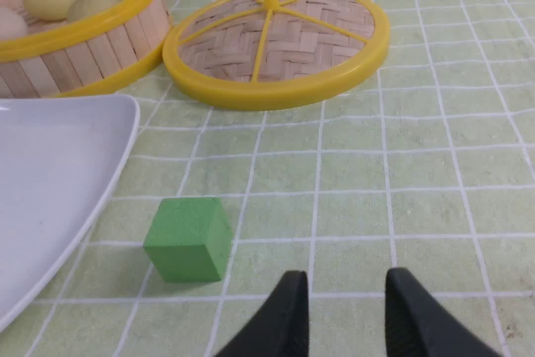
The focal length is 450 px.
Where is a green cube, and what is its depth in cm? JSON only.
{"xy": [188, 241], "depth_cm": 24.0}
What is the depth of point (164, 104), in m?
0.405
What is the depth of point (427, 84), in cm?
39.7
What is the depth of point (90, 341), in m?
0.240
